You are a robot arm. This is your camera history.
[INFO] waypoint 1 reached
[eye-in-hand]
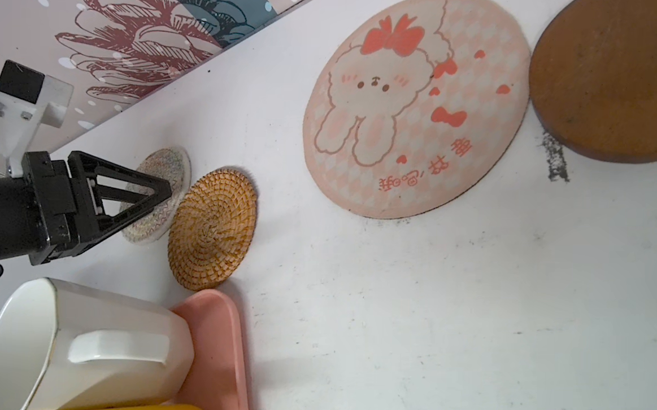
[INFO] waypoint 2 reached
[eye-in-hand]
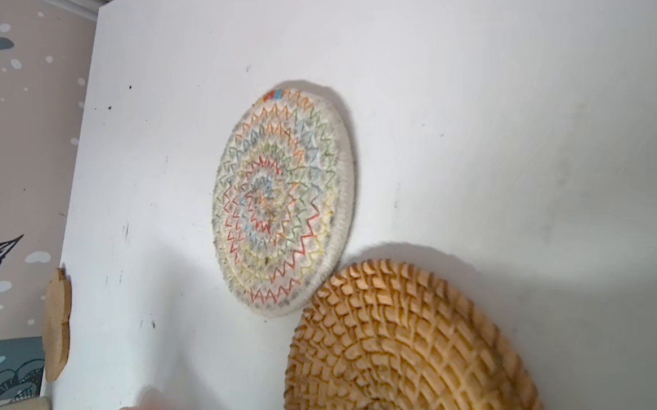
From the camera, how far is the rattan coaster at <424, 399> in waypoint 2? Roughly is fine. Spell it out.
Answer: One hundred nineteen millimetres.
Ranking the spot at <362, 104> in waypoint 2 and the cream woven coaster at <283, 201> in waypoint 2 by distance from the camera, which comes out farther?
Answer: The cream woven coaster at <283, 201> in waypoint 2.
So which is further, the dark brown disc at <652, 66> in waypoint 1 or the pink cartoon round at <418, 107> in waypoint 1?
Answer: The pink cartoon round.
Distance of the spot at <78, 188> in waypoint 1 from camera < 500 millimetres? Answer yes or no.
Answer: Yes.
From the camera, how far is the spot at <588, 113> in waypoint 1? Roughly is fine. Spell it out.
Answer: Two hundred four millimetres.
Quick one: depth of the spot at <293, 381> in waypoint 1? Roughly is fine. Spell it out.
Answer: Two hundred sixty-one millimetres.
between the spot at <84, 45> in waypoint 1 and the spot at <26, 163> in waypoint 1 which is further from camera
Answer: The spot at <84, 45> in waypoint 1.
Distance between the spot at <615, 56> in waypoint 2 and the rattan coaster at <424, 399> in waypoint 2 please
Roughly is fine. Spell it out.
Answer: One hundred six millimetres.
